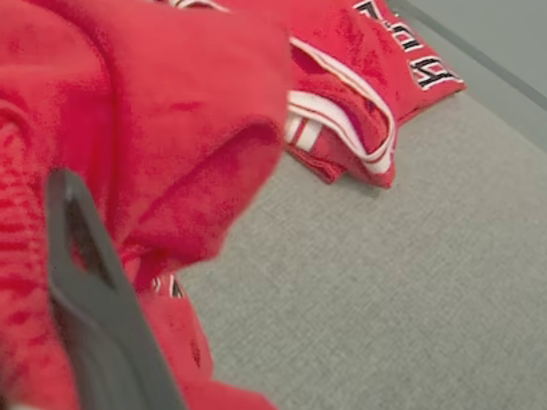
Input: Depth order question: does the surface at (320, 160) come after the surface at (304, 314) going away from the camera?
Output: yes
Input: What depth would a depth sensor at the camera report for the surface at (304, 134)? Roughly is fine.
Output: 407 millimeters
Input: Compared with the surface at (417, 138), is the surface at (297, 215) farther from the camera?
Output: no
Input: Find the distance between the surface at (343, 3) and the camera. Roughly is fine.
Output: 510 millimeters
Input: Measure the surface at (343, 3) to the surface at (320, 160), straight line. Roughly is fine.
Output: 157 millimeters
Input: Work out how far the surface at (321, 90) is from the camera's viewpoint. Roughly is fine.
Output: 428 millimeters
